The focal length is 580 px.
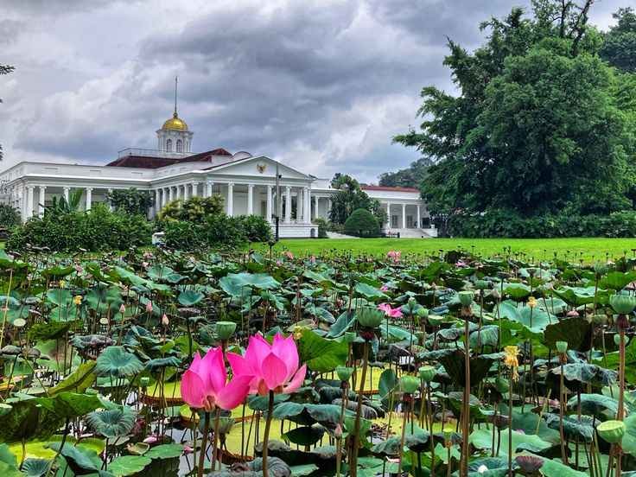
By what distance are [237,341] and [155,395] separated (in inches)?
27.4

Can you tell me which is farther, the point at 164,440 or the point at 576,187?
the point at 576,187

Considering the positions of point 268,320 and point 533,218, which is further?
point 533,218

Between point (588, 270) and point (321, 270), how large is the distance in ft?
6.95

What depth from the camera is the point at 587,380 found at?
1.14 m

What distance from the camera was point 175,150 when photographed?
2013 inches

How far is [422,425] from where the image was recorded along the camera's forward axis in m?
1.66

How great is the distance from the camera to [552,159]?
20.5m

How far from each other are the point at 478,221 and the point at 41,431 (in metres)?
21.9

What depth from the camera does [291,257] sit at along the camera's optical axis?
7.04 metres

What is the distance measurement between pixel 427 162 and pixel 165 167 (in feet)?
144

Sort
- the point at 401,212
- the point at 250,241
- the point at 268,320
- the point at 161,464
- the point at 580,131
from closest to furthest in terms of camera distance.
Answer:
the point at 161,464
the point at 268,320
the point at 250,241
the point at 580,131
the point at 401,212

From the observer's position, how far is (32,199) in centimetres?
3694

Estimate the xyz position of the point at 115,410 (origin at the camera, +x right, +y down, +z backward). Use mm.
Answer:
(-399, 338, -1149)

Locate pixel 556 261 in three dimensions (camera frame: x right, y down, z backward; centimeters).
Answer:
(197, 19, -480)

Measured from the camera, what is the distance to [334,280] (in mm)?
4441

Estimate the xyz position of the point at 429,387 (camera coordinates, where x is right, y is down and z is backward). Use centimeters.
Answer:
(27, 37, -144)

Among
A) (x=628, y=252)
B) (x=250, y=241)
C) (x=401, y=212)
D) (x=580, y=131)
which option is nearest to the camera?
(x=628, y=252)

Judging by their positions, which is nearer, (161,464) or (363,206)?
(161,464)

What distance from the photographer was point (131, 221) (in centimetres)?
1605

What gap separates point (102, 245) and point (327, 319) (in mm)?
11939

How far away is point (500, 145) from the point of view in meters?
20.8

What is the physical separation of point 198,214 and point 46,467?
70.5 feet
